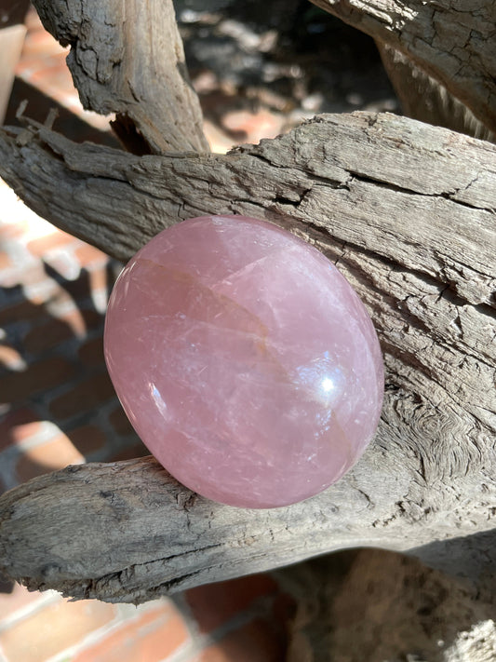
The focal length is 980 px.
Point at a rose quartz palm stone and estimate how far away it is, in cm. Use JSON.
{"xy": [245, 361], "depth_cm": 20.9}
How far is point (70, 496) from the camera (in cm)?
23.1
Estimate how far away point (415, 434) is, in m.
0.232
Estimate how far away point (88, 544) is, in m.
0.227
